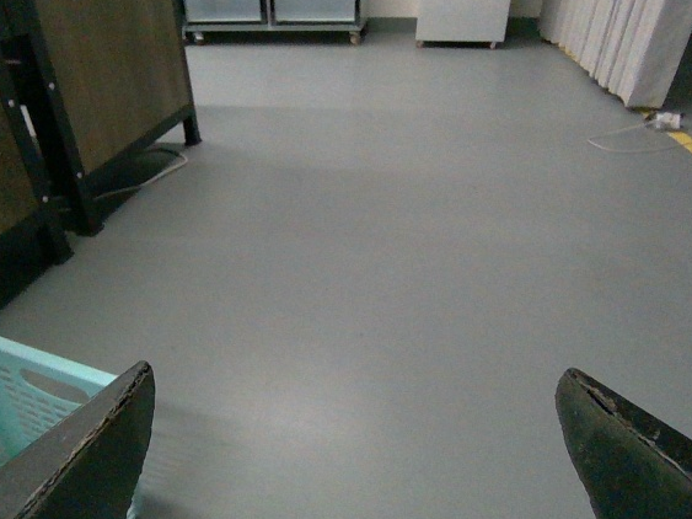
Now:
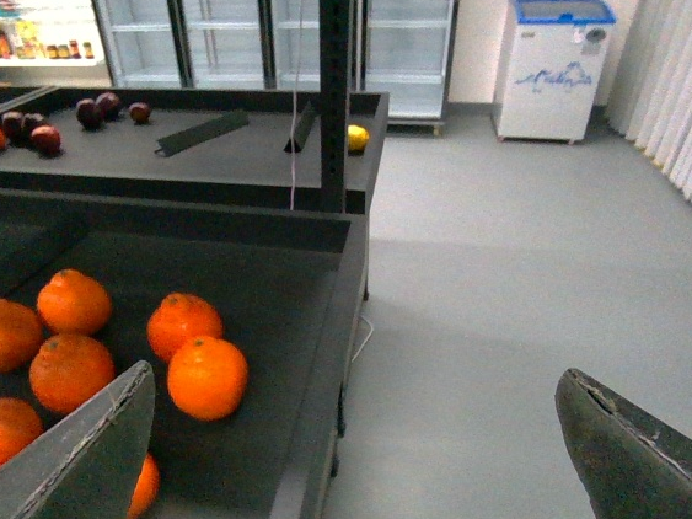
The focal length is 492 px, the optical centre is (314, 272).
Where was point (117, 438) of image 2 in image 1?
on the gripper
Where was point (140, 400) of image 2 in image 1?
on the gripper
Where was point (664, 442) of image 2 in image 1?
on the gripper
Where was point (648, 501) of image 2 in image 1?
on the gripper
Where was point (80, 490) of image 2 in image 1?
on the gripper
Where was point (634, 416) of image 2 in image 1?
on the gripper
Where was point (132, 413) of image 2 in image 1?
on the gripper
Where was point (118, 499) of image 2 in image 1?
on the gripper
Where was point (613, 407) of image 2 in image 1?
on the gripper
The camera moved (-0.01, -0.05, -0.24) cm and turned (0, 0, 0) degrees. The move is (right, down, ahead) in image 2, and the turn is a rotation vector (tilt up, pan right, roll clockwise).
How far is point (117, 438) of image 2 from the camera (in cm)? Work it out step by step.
Same point in image 1: it moves with the camera, so can't triangulate
Depth ≈ 8.2 cm
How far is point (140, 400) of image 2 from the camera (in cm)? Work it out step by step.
Same point in image 1: it moves with the camera, so can't triangulate
Depth ≈ 9.0 cm
